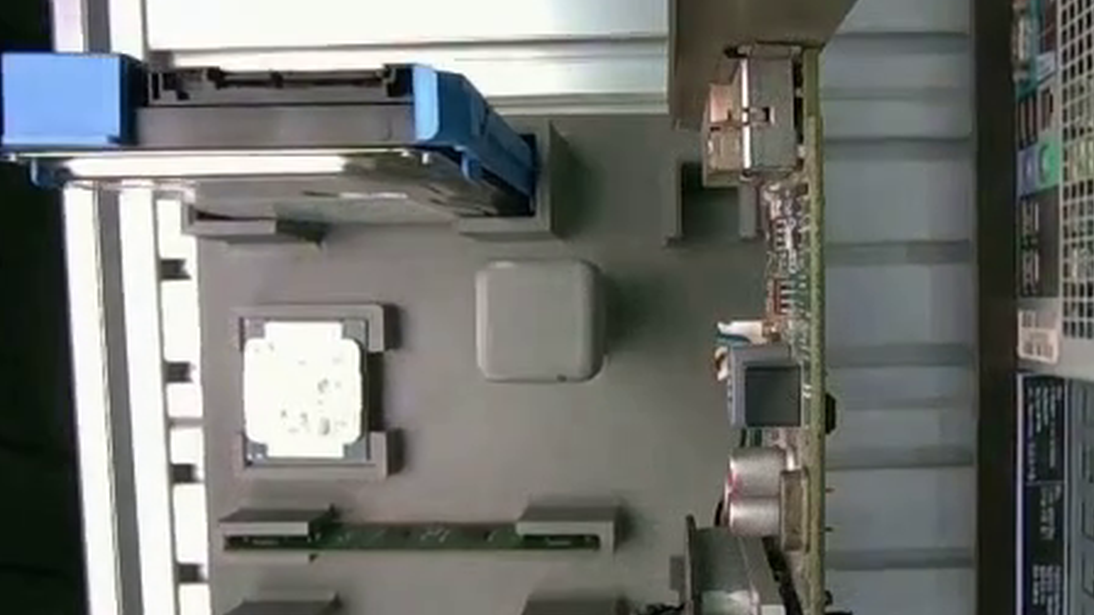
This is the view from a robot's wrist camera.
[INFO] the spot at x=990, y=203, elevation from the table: 0 mm
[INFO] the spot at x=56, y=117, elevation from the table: 159 mm
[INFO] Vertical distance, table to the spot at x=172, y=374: 0 mm
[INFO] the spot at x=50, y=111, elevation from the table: 159 mm
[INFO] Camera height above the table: 363 mm
